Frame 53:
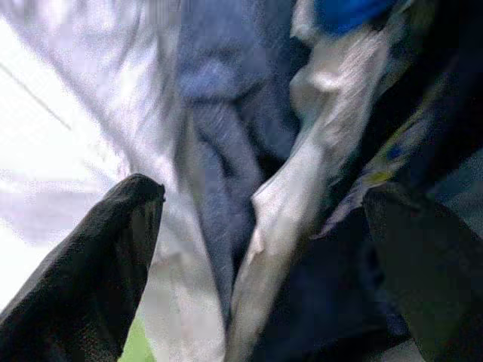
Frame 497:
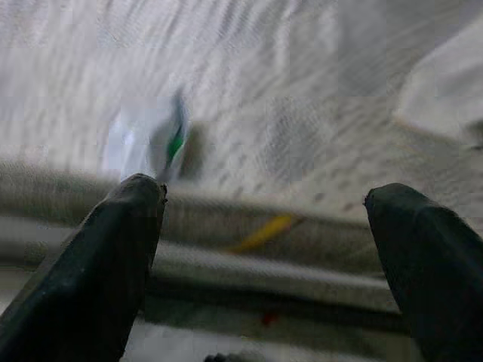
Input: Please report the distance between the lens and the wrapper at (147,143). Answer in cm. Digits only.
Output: 28.4
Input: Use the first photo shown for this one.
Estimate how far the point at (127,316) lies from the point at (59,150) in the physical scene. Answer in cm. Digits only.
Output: 10.7
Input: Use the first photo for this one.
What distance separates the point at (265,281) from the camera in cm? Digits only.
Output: 23.6
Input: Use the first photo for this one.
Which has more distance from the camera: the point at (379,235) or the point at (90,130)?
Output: point at (90,130)
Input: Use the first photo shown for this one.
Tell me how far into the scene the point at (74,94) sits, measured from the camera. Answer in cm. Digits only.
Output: 14.1
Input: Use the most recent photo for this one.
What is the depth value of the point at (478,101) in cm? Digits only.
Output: 29.0
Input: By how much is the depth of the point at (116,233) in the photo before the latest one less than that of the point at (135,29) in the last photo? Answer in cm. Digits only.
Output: 32.9
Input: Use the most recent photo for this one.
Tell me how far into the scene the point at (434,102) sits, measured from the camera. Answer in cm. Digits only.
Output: 31.6
